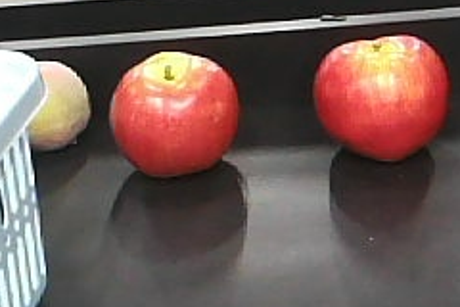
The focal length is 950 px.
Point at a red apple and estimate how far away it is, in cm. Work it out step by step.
Pixel: (380, 89)
Edges: (315, 97), (447, 97)
Span in the image = 447 - 315 = 132 px
Real span ~ 9.5 cm
Distance = focal length * real span / span in the image = 950 * 9.5 / 132 = 68.4 cm
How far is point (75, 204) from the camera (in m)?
0.708
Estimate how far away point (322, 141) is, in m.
0.756
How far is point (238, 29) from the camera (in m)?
0.802
